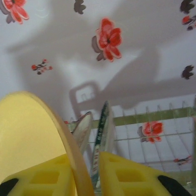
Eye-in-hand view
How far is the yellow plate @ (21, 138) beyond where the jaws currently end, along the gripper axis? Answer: about 5.7 centimeters
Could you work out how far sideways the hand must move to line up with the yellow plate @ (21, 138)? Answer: left 6.4 centimeters
